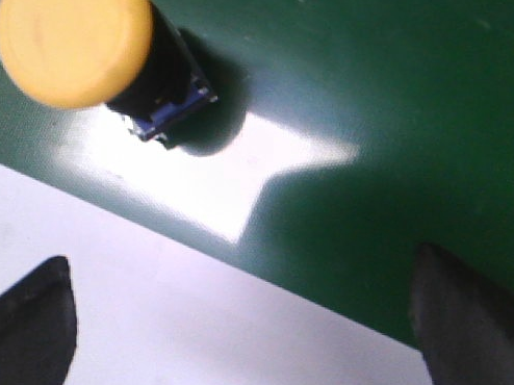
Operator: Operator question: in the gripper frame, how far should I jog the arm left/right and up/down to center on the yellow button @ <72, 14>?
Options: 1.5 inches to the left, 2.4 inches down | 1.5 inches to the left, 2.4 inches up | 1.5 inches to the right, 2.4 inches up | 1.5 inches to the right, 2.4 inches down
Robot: 1.5 inches to the left, 2.4 inches up
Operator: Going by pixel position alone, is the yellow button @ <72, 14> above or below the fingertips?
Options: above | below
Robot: above
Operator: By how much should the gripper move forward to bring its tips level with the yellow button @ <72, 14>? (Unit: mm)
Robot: 11 millimetres
